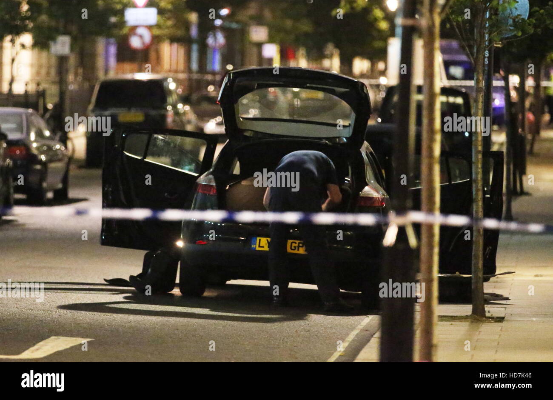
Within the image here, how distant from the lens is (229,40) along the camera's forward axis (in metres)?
64.9

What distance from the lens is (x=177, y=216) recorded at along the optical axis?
25.8 ft

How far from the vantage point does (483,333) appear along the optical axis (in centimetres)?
827

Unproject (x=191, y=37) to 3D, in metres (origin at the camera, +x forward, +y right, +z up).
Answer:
(53.91, -4.06, 7.79)

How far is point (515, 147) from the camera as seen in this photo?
64.7 ft

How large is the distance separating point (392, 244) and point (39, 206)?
42.1 feet

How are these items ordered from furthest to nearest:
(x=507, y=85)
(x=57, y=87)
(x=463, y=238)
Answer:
(x=57, y=87) > (x=507, y=85) > (x=463, y=238)

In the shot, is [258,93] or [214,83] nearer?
[258,93]

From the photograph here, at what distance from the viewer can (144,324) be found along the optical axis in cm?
866

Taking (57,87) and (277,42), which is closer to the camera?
(57,87)

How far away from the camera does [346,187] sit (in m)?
9.94

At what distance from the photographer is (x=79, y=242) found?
542 inches

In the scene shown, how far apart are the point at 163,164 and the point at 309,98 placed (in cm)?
441

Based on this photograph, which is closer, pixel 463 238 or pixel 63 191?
pixel 463 238

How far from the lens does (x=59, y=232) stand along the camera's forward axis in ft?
48.1

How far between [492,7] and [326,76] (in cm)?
160

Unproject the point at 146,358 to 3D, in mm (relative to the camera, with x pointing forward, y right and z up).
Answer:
(7391, -850, -1040)

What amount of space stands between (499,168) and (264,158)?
2.09 metres

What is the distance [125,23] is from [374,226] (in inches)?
1058

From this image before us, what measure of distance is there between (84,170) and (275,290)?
56.2 ft

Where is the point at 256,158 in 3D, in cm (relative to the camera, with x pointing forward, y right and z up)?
(1017, -18, 37)

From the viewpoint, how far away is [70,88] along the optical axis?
133 feet

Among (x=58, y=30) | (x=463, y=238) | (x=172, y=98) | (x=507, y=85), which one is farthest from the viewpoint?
(x=58, y=30)
